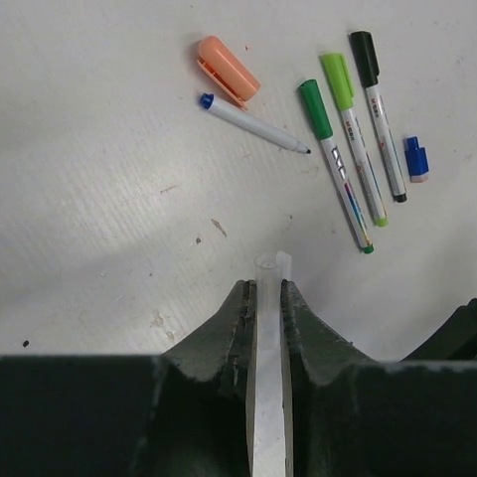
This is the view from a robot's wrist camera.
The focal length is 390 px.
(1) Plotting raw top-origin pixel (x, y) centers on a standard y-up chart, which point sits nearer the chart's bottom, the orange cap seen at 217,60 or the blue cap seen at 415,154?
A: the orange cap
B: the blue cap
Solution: A
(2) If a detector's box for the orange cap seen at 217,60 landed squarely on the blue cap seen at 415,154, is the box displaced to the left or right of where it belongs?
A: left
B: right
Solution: B
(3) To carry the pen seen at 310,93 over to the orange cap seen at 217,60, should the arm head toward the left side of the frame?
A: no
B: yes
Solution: B
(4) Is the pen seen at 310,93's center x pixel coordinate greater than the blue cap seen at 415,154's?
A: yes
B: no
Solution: B
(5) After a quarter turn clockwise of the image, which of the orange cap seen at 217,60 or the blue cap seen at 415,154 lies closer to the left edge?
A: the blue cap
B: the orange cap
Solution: A
